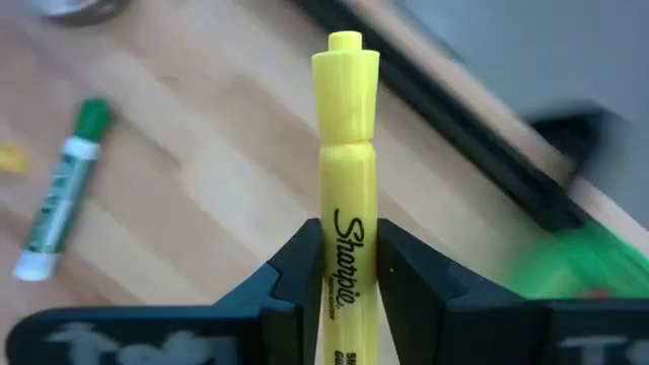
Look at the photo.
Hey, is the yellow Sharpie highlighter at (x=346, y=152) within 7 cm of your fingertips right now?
Yes.

